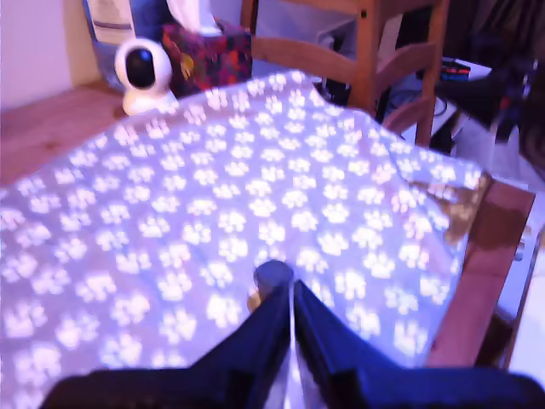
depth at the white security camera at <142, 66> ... 563 mm
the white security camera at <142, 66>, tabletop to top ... 107 mm
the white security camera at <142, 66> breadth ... 79 mm
